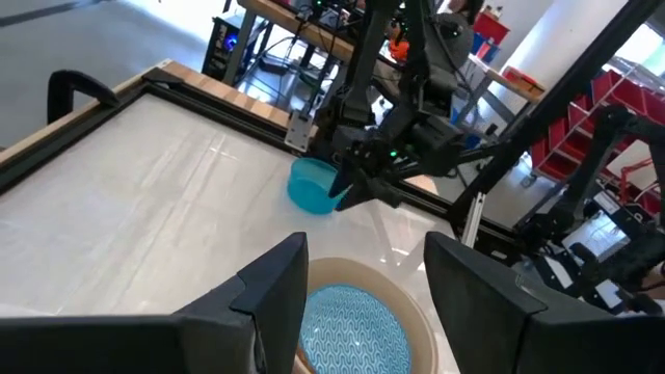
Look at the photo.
**Along the tool's pointing axis, how far past the tip is the patterned light blue bowl at pixel (348,324)? Roughly is fine.**
180 millimetres along the approach axis.

**Homework: in the wrist camera image, how far above or below the gripper axis is the patterned light blue bowl at pixel (348,324)? Roughly is fine.**
Looks like 191 millimetres down.

